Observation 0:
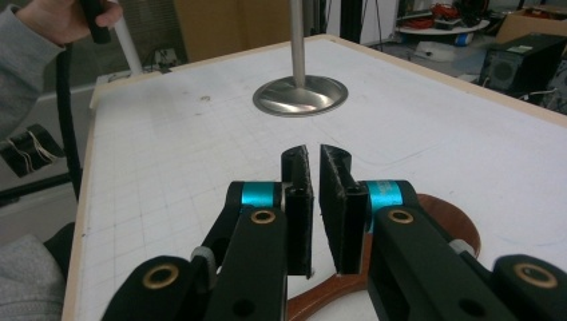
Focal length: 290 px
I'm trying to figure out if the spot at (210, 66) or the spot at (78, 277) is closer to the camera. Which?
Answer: the spot at (78, 277)
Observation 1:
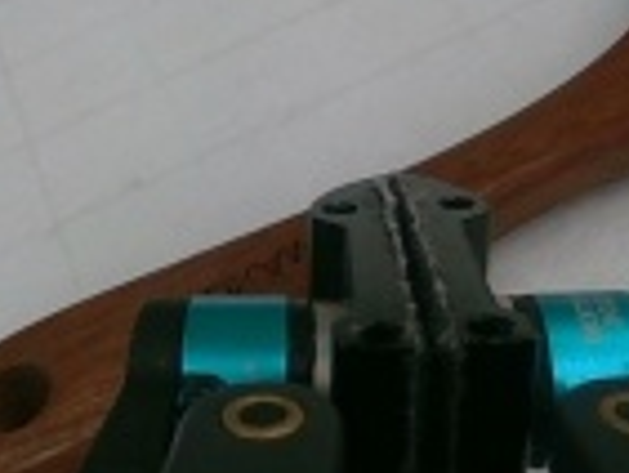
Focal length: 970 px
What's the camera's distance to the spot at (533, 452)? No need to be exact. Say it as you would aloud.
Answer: three inches
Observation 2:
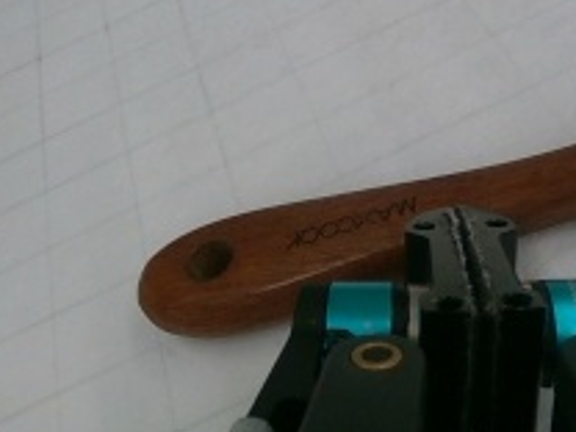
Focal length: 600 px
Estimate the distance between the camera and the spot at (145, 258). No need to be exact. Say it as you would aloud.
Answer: six inches
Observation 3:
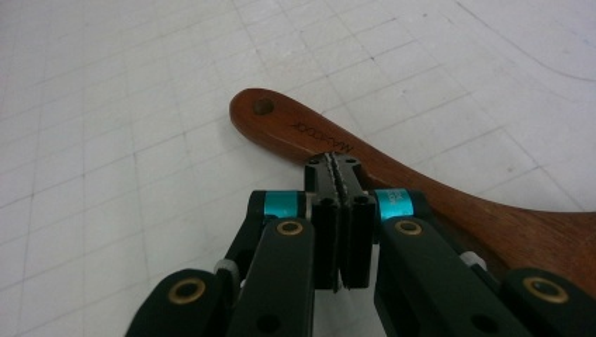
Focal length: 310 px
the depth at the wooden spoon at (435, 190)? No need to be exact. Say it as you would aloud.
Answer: three inches
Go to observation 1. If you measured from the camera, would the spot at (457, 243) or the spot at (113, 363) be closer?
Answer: the spot at (457, 243)
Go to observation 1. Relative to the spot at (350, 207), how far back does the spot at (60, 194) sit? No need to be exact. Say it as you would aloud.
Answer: two inches
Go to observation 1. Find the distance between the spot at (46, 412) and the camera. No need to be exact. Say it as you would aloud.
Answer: four inches
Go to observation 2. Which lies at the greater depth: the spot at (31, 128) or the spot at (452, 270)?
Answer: the spot at (31, 128)
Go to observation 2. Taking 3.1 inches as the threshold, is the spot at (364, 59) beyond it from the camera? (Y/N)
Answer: Y
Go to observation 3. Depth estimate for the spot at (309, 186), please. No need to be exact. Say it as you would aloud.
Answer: four inches
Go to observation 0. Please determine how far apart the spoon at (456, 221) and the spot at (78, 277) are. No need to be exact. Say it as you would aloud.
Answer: twelve inches
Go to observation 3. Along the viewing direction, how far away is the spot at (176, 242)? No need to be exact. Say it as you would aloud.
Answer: four inches
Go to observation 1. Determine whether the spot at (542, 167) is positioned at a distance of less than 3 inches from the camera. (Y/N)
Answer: N
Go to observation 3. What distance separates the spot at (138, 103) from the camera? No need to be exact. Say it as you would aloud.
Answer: six inches
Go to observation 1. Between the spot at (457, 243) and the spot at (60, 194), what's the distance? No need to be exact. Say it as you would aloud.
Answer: three inches
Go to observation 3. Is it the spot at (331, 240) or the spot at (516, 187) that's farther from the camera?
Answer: the spot at (516, 187)
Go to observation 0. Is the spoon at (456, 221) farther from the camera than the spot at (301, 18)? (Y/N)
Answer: N
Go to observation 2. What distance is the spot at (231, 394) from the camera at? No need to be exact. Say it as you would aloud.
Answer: five inches
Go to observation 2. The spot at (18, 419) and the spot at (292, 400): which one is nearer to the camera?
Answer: the spot at (292, 400)
